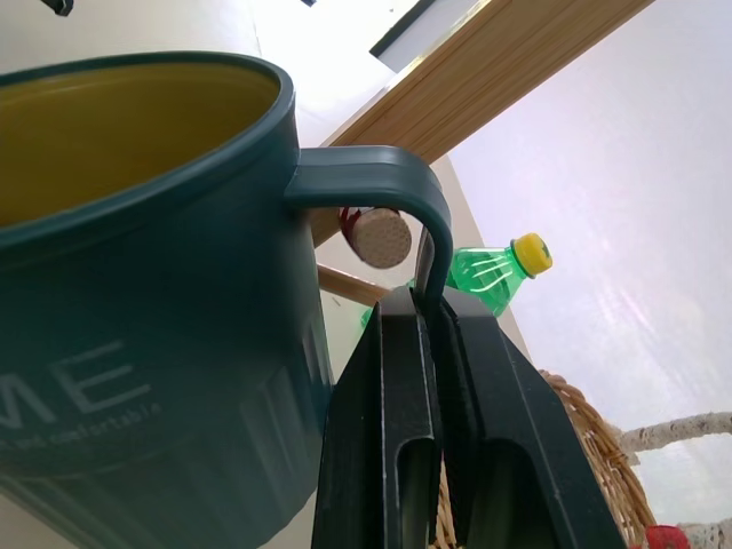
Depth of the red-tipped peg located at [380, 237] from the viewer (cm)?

11.9 cm.

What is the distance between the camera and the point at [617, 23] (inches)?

4.5 in.

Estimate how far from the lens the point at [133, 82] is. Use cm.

10.0 cm.

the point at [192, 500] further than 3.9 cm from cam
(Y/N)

Y.

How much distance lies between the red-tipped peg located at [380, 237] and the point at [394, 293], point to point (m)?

0.030 m.

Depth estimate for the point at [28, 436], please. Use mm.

68 mm.

